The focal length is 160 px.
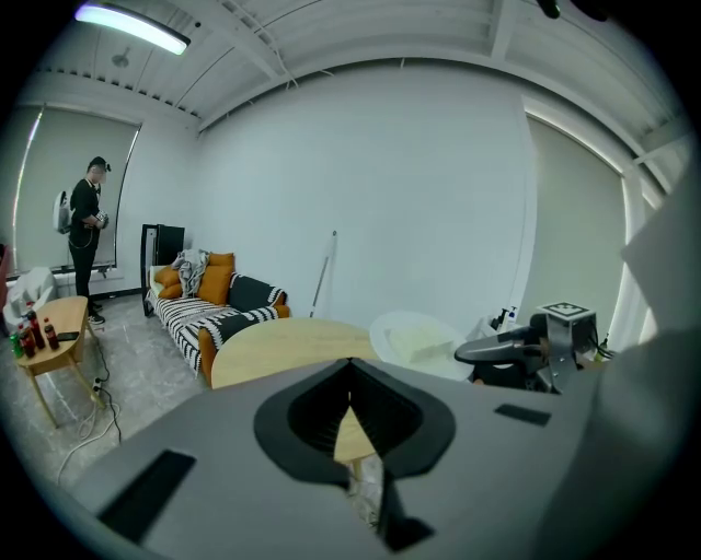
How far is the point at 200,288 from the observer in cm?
125.6

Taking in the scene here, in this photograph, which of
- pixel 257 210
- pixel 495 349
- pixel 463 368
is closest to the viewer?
pixel 495 349

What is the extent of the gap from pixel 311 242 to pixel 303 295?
1.306 ft

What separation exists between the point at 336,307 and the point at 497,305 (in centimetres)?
102.1

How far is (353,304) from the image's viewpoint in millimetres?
1076

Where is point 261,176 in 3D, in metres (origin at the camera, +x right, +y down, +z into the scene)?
(-0.802, -0.926, 1.246)

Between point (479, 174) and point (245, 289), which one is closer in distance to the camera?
point (479, 174)

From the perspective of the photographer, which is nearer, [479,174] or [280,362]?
[280,362]

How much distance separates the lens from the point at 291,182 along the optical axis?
1.142m

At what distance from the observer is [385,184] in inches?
36.47

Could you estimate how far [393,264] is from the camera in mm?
964

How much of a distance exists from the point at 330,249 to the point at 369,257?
0.273 meters

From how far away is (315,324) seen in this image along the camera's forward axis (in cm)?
69.5

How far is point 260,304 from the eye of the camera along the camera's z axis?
47.13 inches

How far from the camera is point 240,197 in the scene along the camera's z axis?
135.6 centimetres

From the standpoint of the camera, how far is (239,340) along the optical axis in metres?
0.446

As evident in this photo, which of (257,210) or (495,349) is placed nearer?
(495,349)

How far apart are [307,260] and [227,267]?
878 millimetres

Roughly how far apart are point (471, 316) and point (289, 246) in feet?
4.314

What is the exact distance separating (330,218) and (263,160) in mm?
969

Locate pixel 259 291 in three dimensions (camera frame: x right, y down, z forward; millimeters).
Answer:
(-743, 102, 1247)

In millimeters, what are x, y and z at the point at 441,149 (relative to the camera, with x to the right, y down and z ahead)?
(561, -798, 782)

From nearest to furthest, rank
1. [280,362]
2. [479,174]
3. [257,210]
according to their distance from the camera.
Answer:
[280,362] < [479,174] < [257,210]
